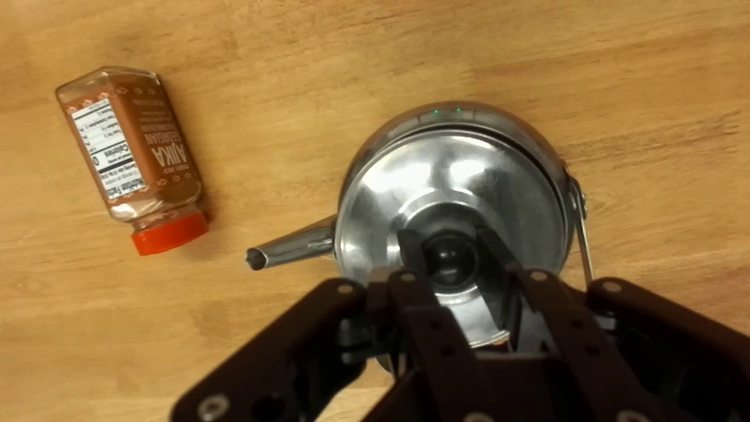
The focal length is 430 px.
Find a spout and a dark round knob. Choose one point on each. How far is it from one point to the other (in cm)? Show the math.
Spout: at (292, 244), depth ≈ 21.8 cm
Dark round knob: at (450, 258), depth ≈ 16.4 cm
Offset in the image plane ≈ 7.1 cm
Depth offset = 21.8 - 16.4 = 5.4 cm
Straight-line distance = √(offset in the image plane² + depth offset²) = √(7.1² + 5.4²) = 8.9 cm
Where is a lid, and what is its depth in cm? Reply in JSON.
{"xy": [525, 205], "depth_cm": 17.6}
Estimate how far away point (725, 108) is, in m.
0.222
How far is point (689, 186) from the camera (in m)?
0.234
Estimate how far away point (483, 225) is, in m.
0.172
